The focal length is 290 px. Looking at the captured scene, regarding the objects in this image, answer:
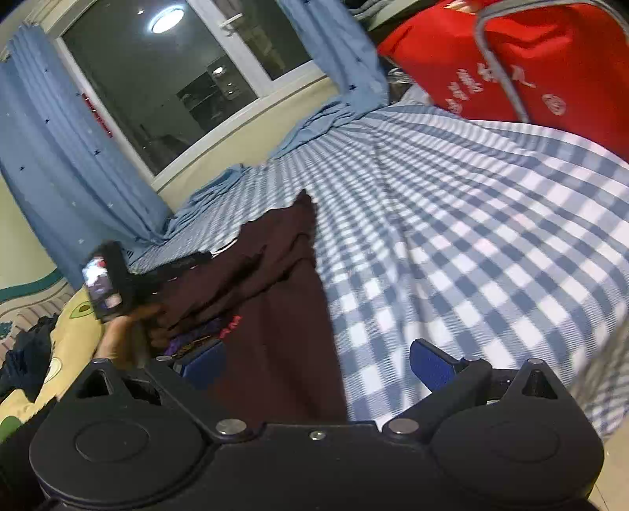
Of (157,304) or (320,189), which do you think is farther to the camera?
(320,189)

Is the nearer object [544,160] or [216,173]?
[544,160]

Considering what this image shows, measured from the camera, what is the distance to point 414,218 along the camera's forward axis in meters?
0.38

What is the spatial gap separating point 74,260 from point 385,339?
2094 millimetres

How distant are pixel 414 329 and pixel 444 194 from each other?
241mm

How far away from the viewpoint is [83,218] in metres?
1.34

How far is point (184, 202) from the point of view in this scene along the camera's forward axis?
150.5cm

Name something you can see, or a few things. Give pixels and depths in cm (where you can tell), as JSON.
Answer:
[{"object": "blue-and-white checked bedsheet", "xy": [452, 235], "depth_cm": 31.3}, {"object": "red fabric bag", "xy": [530, 59]}]

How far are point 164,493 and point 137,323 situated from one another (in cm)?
36.5

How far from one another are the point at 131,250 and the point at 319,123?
131.7 cm

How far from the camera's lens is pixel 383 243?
14.63 inches

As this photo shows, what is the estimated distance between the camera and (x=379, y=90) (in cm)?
103.9

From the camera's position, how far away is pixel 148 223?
133.4cm

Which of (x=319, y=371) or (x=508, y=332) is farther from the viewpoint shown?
(x=319, y=371)

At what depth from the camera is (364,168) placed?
24.55 inches

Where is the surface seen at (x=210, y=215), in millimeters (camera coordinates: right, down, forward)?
(-456, -230, 1153)

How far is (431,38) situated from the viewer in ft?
1.31

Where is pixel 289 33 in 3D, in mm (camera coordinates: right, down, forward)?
(-167, -1283, 1199)
